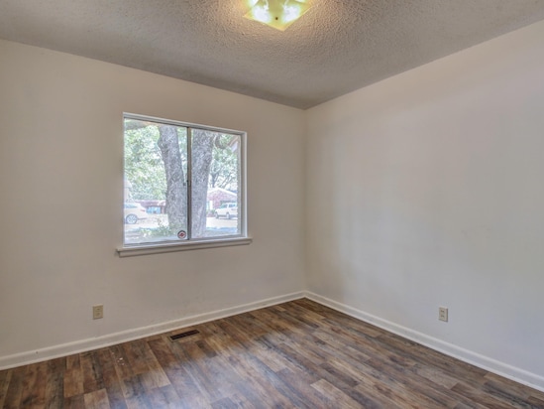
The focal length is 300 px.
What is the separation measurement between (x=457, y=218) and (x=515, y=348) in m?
0.96

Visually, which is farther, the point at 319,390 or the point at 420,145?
the point at 420,145

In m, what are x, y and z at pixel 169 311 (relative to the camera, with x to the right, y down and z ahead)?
(-0.97, 1.01, 2.90)

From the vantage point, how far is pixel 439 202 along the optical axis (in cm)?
249

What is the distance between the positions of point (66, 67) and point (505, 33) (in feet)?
10.7

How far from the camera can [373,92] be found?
3.03 metres

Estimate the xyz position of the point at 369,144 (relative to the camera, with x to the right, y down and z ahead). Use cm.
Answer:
(99, -61, 307)

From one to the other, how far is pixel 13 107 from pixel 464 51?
3412 mm

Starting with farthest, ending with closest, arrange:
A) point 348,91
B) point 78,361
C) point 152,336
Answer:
point 348,91
point 152,336
point 78,361

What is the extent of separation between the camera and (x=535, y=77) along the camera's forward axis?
1.97 meters

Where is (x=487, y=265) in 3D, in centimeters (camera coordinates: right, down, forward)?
(158, 45, 221)

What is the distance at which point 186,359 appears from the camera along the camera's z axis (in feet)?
7.74

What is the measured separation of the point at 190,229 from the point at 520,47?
9.91 ft

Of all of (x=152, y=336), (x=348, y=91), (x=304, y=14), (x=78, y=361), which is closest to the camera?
(x=304, y=14)

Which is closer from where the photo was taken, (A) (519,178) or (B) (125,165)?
(A) (519,178)

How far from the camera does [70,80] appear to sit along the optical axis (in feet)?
8.02

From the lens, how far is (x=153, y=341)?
265cm

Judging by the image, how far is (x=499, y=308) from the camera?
7.02 feet

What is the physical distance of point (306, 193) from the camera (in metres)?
3.85

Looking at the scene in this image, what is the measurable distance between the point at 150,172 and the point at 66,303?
126 cm

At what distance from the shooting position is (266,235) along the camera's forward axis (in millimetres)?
3539

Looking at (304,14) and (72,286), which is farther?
(72,286)

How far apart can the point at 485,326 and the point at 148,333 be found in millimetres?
2760
